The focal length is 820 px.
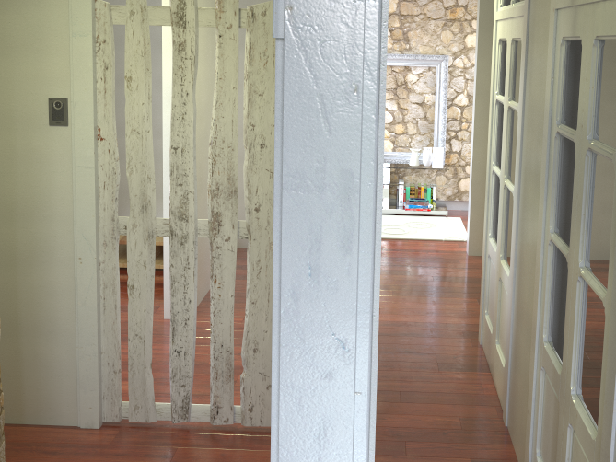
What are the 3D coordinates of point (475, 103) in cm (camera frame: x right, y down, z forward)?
(150, -114, 718)

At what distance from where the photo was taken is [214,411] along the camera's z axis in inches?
166

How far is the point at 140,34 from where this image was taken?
381 cm

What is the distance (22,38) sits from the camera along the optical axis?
3837 mm

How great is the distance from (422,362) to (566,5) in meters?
2.70

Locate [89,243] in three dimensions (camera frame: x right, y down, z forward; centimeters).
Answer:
(-104, 5, 401)

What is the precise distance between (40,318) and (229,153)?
1.25 meters

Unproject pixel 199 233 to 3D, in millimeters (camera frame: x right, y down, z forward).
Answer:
(-525, 8, 4025)

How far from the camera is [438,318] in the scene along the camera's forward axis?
582 cm

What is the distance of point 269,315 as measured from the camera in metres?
4.07

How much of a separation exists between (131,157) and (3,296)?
3.08ft

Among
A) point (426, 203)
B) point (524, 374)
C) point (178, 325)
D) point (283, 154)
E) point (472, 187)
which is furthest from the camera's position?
point (426, 203)

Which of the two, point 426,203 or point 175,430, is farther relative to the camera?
point 426,203

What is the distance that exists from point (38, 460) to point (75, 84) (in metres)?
1.73

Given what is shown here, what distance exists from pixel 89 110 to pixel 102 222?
0.55 meters

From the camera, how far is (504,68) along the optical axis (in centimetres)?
494

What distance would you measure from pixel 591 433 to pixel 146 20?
262 cm

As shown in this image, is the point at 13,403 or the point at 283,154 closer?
the point at 283,154

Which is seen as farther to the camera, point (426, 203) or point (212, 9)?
point (426, 203)

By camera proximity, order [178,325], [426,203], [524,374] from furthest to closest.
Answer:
[426,203] > [178,325] > [524,374]

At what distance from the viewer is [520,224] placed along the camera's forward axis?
3.91 m

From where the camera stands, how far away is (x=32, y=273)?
4097 millimetres

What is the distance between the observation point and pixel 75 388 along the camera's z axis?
4.21 metres
